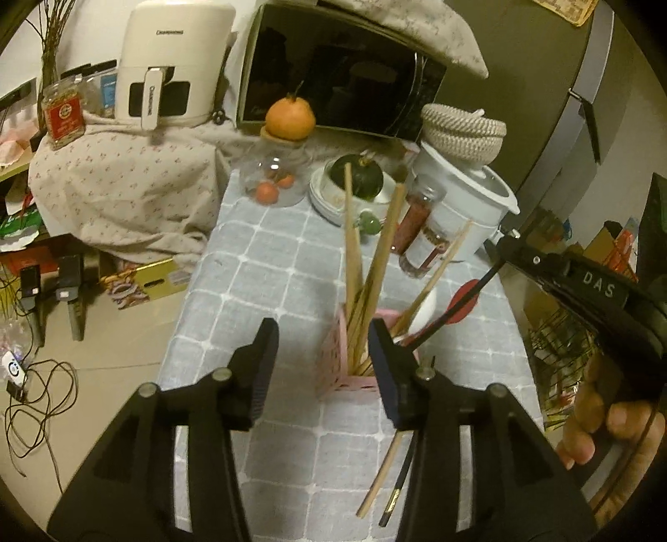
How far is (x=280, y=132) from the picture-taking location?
36.1 cm

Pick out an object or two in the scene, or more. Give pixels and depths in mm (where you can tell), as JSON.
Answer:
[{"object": "grey checked tablecloth", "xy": [267, 267], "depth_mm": 360}, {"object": "red spoon", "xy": [463, 298]}, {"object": "pink utensil holder", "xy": [340, 377], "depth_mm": 195}, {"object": "black chopstick", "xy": [397, 485]}, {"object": "wooden chopsticks", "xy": [377, 267], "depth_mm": 189}]

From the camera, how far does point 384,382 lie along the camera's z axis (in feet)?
0.294

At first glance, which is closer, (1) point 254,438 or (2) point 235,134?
(1) point 254,438

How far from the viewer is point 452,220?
0.366 metres

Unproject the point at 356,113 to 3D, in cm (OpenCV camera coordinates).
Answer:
(7.3, -31.8, 47.7)

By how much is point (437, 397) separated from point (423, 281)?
39.0 cm

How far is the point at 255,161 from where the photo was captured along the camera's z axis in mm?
401

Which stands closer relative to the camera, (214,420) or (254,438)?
(214,420)

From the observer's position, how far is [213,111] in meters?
0.456

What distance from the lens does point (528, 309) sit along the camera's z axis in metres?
0.950

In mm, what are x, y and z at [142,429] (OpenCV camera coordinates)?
(-52, 48, 48)

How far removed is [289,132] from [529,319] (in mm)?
1283

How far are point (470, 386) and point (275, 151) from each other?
0.488 meters

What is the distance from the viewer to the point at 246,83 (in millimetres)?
352

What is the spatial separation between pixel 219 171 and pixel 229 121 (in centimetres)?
12.4

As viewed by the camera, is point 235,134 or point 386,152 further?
point 386,152

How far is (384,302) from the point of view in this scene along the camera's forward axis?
1.233 feet
